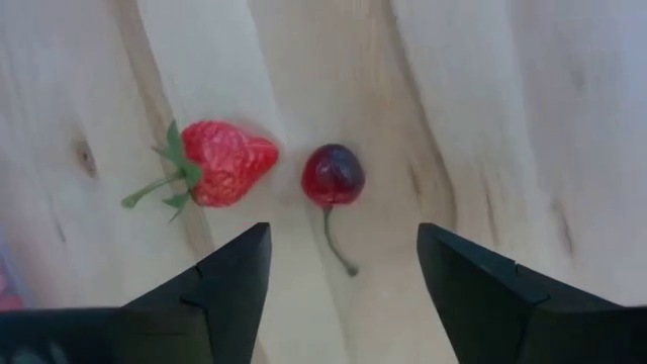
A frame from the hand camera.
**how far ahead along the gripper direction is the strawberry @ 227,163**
0.4 inches

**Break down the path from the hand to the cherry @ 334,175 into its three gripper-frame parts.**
0.3 inches left, 0.7 inches up, 0.4 inches forward

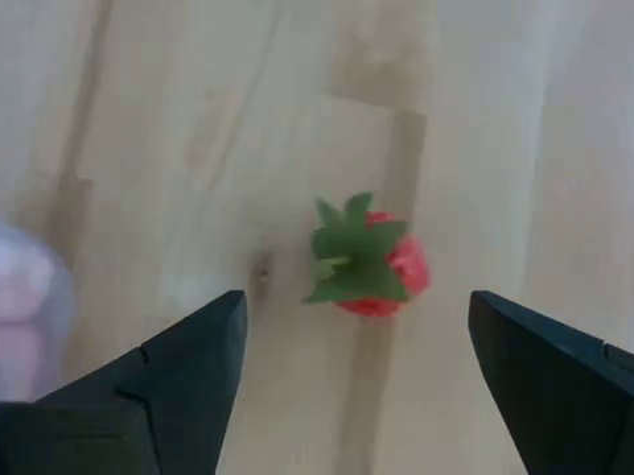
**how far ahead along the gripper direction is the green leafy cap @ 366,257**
0.9 inches

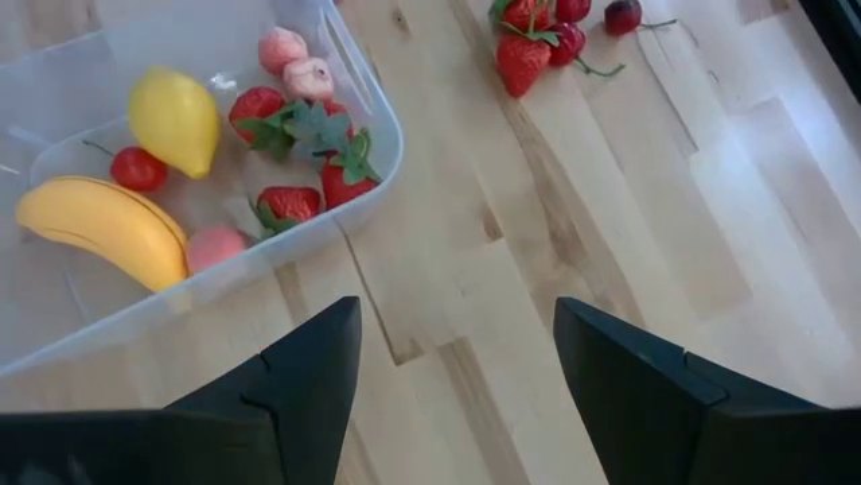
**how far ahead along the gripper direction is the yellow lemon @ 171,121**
5.0 inches

